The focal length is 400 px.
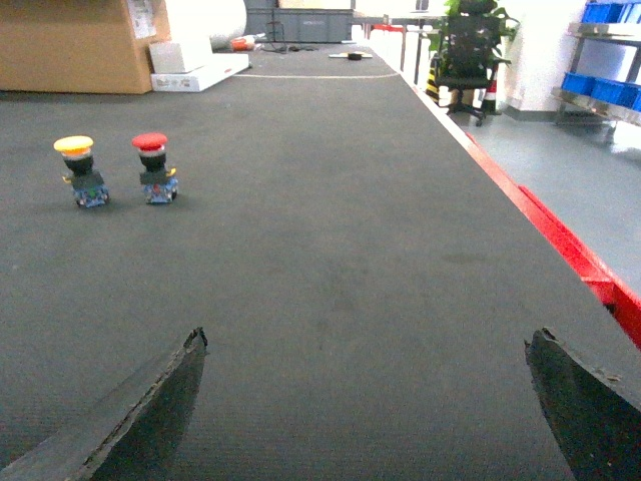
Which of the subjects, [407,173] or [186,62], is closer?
[407,173]

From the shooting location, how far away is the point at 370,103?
1.026 meters

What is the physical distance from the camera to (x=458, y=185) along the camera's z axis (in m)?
0.569

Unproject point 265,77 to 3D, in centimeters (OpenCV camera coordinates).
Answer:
(-21.4, -59.1, 138.2)

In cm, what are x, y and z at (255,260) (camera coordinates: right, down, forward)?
(-7.0, 1.1, 38.9)

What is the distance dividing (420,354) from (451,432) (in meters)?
0.058

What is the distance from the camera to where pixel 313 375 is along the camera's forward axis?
0.898ft

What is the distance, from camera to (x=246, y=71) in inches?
60.03

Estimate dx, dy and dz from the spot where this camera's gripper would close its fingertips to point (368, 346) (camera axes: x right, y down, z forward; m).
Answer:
(0.020, 0.048, 0.194)

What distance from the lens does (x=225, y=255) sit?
0.396 metres

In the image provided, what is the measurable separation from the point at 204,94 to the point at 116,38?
0.246m

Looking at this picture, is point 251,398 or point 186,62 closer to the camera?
point 251,398

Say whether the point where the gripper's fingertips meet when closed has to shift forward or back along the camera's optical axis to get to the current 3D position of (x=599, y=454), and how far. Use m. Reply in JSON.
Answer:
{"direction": "back", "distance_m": 0.022}

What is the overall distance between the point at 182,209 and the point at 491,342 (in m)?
0.365

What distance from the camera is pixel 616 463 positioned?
75 millimetres

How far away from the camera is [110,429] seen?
0.220ft

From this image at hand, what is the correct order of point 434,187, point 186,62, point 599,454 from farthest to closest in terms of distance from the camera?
point 186,62 → point 434,187 → point 599,454

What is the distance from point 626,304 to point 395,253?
209mm

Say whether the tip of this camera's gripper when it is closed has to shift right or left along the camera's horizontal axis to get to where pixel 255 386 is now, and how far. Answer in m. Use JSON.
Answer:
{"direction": "left", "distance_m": 0.057}

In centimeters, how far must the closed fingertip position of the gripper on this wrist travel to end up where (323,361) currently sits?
19.1

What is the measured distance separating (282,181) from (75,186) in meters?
0.251

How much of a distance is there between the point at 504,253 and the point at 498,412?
19.7 cm

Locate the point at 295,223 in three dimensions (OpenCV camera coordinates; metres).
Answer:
(-0.036, -0.028, 0.456)

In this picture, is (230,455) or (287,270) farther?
(287,270)

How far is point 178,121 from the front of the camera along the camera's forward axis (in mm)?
856

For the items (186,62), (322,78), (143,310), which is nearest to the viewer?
(143,310)

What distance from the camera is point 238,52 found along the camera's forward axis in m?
2.146
